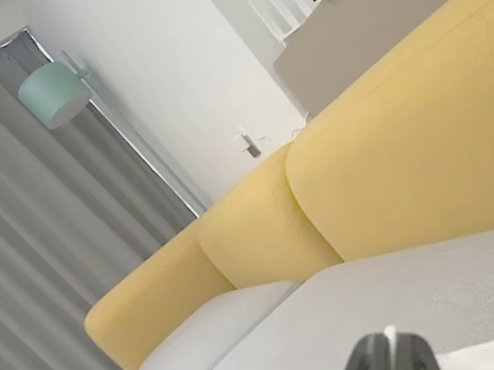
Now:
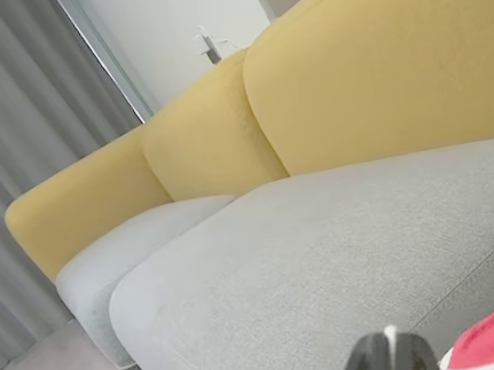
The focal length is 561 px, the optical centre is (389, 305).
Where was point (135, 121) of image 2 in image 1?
[190, 217]
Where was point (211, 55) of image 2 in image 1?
[252, 151]
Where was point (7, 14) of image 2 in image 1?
[63, 138]
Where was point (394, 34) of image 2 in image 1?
[425, 135]
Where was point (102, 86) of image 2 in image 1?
[154, 187]
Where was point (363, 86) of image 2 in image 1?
[402, 179]
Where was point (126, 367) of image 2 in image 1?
out of view
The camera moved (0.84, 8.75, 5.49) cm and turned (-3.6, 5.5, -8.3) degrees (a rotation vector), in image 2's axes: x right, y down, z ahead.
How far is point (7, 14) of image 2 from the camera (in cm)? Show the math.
Match in image 1: (63, 138)
Lens distortion: too large to triangulate
Depth by eye ~ 278.1 cm
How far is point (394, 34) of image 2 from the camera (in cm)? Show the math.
Match in image 1: (425, 135)
Lens distortion: small
Without the rotation = (425, 135) rotated by (3.6, -5.5, 8.3) degrees = (399, 100)
Disparity in y = 100 - 34 = 66 px
Pixels from centre = 100 - 305 = -205 px
Depth = (focal length * move down - pixels from centre * move ahead) / disparity = (561 * 8.75 - (-205) * 5.49) / 66 = (4908.75 - (-1125.45)) / 66 = 6034.2 / 66 = 91.4 cm
